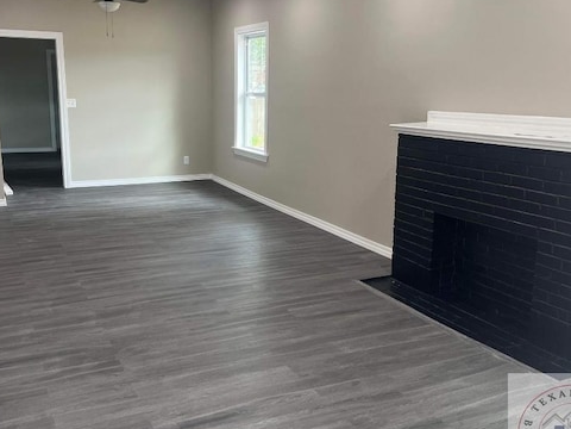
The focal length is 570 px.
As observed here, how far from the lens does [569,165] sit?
2925 mm

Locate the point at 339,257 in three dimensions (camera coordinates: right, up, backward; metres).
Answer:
(0.45, -0.36, -4.76)

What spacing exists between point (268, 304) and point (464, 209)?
4.49ft

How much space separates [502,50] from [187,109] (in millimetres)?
5285

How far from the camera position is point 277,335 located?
3.24m

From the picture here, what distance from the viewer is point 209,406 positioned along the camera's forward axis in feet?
8.23

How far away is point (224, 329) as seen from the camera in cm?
331

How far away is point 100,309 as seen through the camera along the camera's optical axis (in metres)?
3.55

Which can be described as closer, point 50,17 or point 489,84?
point 489,84

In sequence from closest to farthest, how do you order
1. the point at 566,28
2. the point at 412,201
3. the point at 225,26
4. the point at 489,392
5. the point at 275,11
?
the point at 489,392
the point at 566,28
the point at 412,201
the point at 275,11
the point at 225,26

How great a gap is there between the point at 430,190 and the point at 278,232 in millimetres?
2011

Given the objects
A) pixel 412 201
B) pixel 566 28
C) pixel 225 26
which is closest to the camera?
pixel 566 28

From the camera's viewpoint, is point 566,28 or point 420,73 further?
point 420,73

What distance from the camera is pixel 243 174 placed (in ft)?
24.5

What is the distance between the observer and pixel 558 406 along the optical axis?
2.60m

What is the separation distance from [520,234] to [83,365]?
2.43m

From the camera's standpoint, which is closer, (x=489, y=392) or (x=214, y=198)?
(x=489, y=392)

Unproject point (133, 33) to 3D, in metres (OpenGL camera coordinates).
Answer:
(-2.06, 2.44, -7.56)

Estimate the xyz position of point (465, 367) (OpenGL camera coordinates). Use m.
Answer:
(0.91, -0.77, -2.93)

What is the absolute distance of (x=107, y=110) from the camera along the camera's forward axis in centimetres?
762

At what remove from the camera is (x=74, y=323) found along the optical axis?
332cm

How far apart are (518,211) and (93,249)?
3354mm

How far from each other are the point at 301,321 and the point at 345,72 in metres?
2.64
